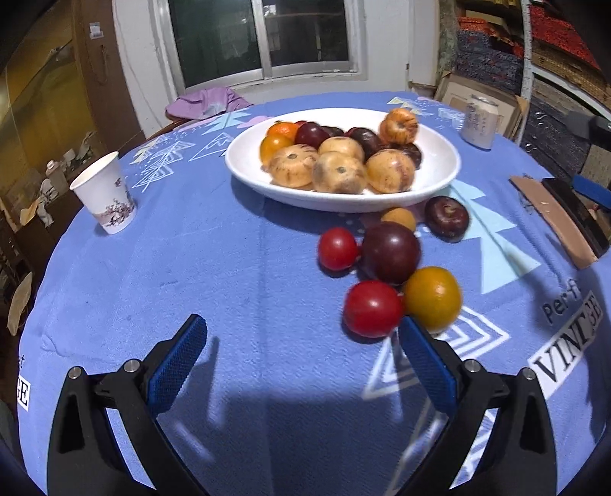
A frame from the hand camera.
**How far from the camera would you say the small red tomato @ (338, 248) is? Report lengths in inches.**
5.6

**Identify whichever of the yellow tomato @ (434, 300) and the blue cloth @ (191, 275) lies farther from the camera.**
blue cloth

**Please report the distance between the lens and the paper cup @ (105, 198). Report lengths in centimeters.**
19.0

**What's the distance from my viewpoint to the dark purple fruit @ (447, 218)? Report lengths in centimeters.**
15.9

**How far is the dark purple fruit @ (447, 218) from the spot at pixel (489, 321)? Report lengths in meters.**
0.086

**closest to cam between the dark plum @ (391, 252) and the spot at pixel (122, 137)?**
dark plum @ (391, 252)

